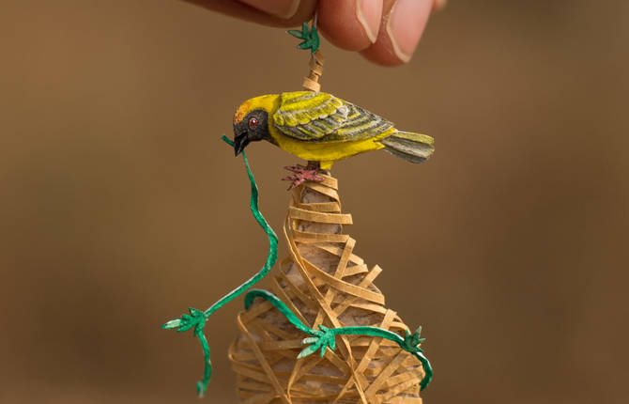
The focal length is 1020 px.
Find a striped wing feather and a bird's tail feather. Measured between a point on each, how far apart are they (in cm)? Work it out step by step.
Striped wing feather: at (325, 118), depth ~ 28.3 cm
Bird's tail feather: at (409, 146), depth ~ 29.2 cm
Difference across the image ~ 2.5 cm
Depth difference = 29.2 - 28.3 = 0.9 cm
Distance = sqrt(difference across the image**2 + depth difference**2) = sqrt(2.5**2 + 0.9**2) = 2.7 cm
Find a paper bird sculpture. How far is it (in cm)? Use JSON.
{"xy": [322, 131], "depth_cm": 28.1}
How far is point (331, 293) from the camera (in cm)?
28.2
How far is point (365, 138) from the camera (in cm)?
28.7
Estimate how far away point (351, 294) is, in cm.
28.3
